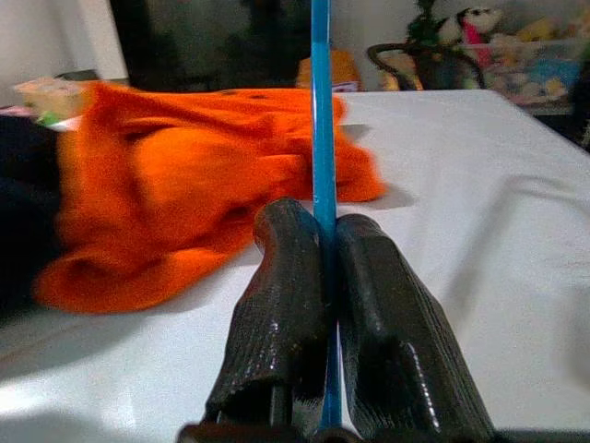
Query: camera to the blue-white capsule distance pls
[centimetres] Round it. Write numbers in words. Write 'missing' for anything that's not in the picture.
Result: missing
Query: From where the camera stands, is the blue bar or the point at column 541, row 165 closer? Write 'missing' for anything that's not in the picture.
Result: The blue bar.
